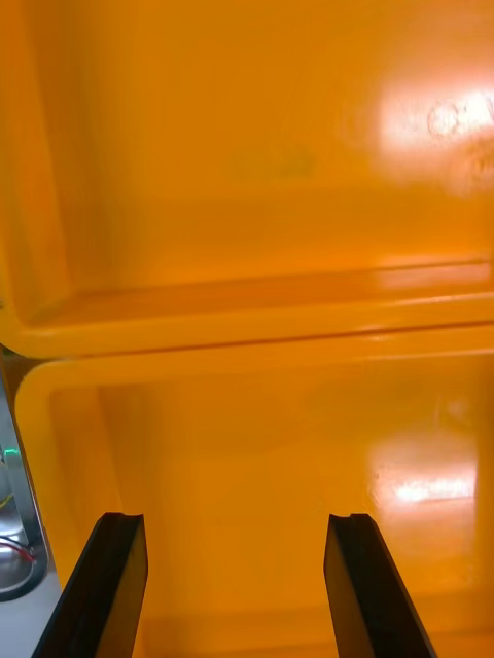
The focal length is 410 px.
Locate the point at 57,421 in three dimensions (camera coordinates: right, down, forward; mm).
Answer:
(-94, 48, 210)

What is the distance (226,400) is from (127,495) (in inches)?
4.05

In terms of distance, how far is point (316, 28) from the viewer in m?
0.22

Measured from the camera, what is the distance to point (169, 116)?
0.749 feet

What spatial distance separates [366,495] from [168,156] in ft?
0.88

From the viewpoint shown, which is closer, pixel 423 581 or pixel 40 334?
pixel 40 334

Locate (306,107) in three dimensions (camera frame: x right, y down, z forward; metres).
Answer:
(0.039, -0.126, 0.230)

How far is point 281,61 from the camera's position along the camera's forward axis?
0.731ft

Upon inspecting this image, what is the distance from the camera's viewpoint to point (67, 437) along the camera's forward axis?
0.722ft

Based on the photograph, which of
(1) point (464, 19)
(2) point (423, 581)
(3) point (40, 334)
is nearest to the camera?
(3) point (40, 334)

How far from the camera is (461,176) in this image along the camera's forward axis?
243mm

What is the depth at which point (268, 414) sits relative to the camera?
0.28 m

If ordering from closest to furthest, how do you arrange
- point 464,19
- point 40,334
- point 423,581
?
point 40,334 → point 464,19 → point 423,581

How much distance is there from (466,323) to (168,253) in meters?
0.17

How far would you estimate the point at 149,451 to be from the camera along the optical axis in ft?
0.93

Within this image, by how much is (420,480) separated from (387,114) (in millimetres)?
250

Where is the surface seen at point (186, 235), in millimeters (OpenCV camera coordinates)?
(-31, -56, 246)

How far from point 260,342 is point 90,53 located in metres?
0.18

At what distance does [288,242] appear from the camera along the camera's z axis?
250 millimetres

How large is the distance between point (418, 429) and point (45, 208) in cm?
28.0

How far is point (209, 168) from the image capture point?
236 mm

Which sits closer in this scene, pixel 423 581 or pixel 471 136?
pixel 471 136

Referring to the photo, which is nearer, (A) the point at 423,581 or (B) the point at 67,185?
(B) the point at 67,185
